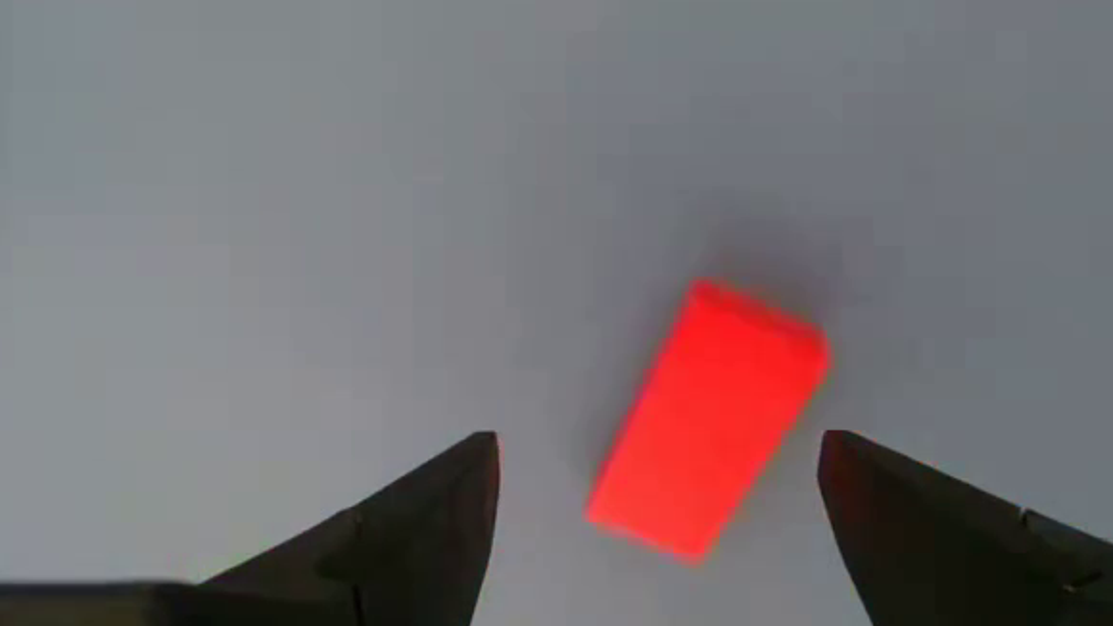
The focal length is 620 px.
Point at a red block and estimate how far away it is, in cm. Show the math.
Pixel: (739, 367)
Edges: (642, 394), (769, 456)
Apparent size = sqrt((769 - 642)**2 + (456 - 394)**2) = 141 px
True size ~ 3.1 cm
Distance = focal length * true size / apparent size = 620 * 3.1 / 141 = 13.6 cm
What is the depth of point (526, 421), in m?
0.156
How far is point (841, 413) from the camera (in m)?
0.141
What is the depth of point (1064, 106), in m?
0.108
